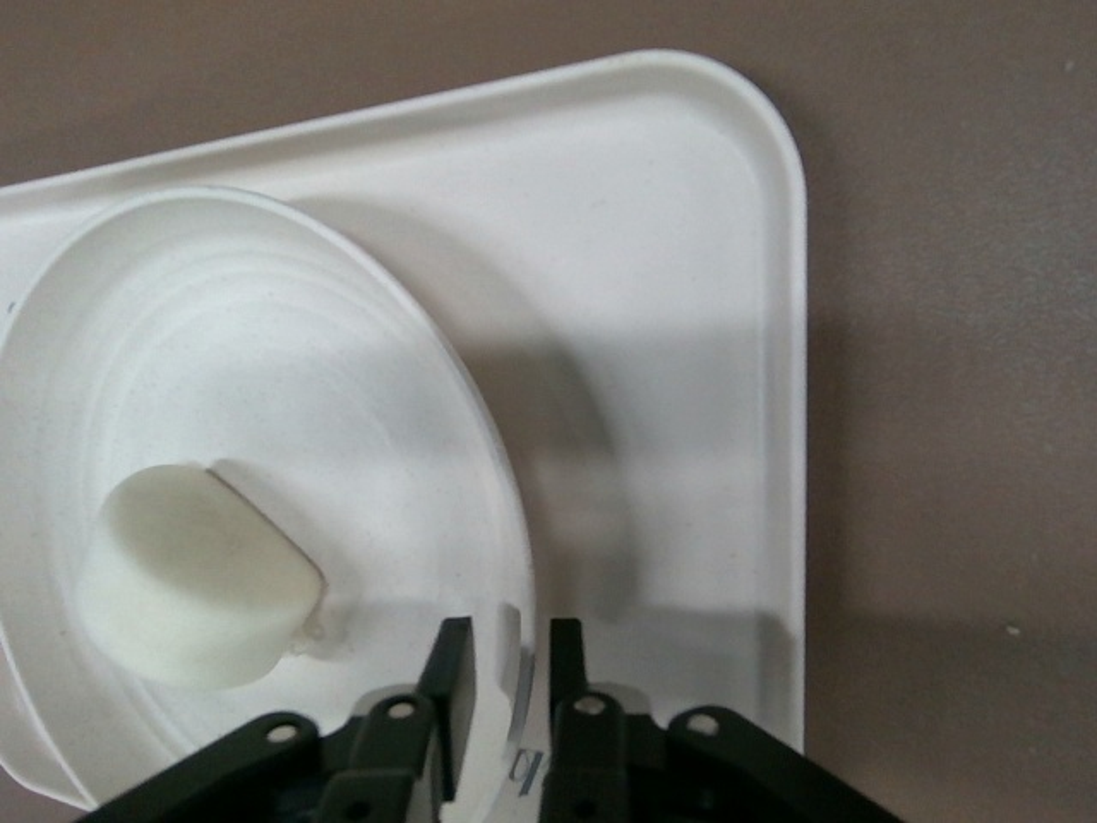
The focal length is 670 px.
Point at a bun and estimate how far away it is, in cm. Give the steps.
Location: (199, 592)
Opposite edges: (102, 513), (276, 663)
Size in pixels = √((276 - 102)² + (663 - 513)²) = 230 px
Physical size ≈ 6.0 cm
Distance from the camera = focal length × physical size / size in pixels = 670 × 6.0 / 230 = 17.5 cm
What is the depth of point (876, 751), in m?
0.14
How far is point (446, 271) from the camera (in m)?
0.17
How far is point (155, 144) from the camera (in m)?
0.21
